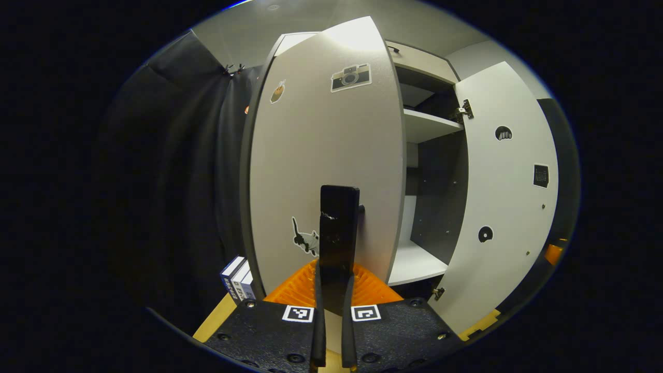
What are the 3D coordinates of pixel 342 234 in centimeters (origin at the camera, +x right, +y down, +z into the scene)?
(0.7, 3.4, 10.4)

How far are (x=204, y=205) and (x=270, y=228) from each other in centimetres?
59.9

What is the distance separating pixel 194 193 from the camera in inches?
20.85

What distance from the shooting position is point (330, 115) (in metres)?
0.142

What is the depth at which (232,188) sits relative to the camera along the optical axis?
24.01 inches

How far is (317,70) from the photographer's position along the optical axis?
5.71 inches

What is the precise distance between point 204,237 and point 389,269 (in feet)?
2.547

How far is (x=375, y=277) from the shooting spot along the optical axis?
0.344 ft

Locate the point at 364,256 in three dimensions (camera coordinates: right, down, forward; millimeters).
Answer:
(29, 66, 130)

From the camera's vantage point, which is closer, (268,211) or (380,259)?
(380,259)

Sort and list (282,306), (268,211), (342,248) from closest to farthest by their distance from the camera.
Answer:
(282,306) < (342,248) < (268,211)

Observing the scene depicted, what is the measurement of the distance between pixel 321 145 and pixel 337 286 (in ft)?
0.444

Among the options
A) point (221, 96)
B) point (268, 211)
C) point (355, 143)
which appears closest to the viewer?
point (355, 143)

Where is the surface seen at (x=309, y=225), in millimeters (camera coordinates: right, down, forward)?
(-21, 40, 160)

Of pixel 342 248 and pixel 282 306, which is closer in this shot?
pixel 282 306

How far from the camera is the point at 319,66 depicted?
0.471ft

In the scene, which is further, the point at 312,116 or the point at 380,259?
the point at 312,116

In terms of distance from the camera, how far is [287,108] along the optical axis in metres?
0.169

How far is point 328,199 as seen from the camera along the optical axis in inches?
4.25

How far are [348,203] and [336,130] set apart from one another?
3.12 inches

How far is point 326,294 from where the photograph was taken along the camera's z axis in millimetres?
102

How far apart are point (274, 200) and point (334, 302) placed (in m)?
0.137

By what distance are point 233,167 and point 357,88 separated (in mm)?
651
